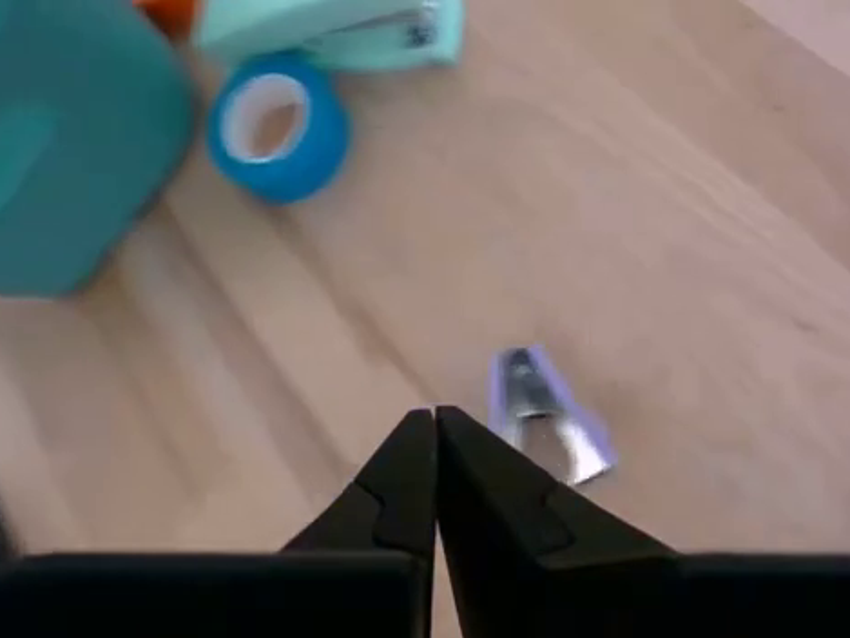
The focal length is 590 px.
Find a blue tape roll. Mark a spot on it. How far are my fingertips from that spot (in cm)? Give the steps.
Where the fingertips would meet: pixel (432, 431), depth: about 10.9 cm
Blue tape roll: pixel (285, 169), depth: about 25.5 cm
Forward = object depth - fingertip depth = 25.5 - 10.9 = 14.6 cm
Right of the fingertips: about -4.9 cm
Down from the fingertips: about -8.9 cm
Total distance = sqrt(forward^2 + right^2 + down^2) = sqrt(14.6^2 + (-4.9)^2 + (-8.9)^2) = 17.8 cm
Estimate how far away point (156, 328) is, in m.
0.30
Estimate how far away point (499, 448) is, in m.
0.09
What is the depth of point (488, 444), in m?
0.09
